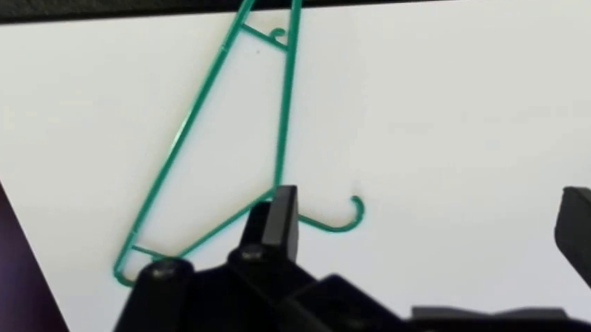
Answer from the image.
Checking: how far is the spot at (413, 51) from my camera right now? No need to be exact. Use a full sentence.
Answer: The distance between the camera and the spot at (413, 51) comes out to 46 cm.
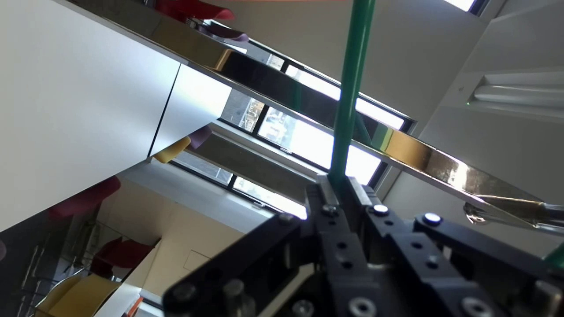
Checking: how far is the spot at (536, 31) from my camera right now? No need to be exact. Use a full sentence.
Answer: The distance between the camera and the spot at (536, 31) comes out to 171 cm.
